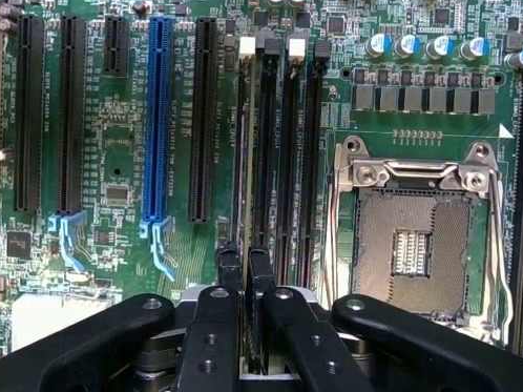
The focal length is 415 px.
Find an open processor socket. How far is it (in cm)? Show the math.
Location: (419, 234)
Endpoints: (325, 230), (502, 242)
Apparent span = sqrt((502 - 325)**2 + (242 - 230)**2) = 177 px
Real span ~ 7.8 cm
Distance = focal length * real span / apparent span = 415 * 7.8 / 177 = 18.3 cm
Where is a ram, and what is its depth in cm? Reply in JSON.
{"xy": [244, 150], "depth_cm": 18.7}
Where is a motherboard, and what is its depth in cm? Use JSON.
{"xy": [110, 234], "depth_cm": 19.4}
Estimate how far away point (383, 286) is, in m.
0.184
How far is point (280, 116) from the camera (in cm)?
18.4
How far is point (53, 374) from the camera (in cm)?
7.5
